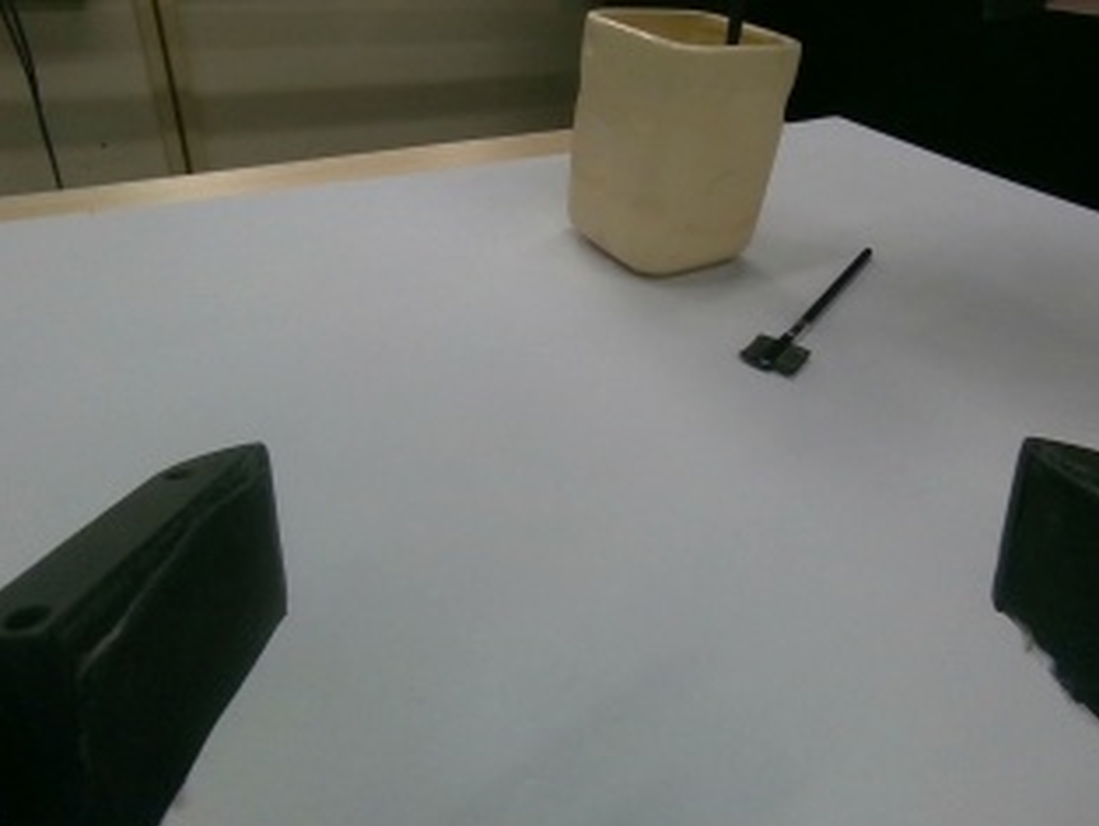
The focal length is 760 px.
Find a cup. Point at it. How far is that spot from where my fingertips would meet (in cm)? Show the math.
Where the fingertips would meet: at (633, 464), depth ≈ 11.2 cm
Cup: at (680, 113), depth ≈ 33.1 cm
Ahead = object depth − fingertip depth = 33.1 − 11.2 = 21.9 cm
Right of the fingertips ≈ 4.2 cm
Down from the fingertips ≈ -14.0 cm
Distance = √(ahead² + right² + down²) = √(21.9² + 4.2² + (-14.0)²) = 26.3 cm
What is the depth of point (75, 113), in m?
1.241
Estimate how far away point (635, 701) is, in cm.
19.1
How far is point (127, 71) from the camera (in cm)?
126.0
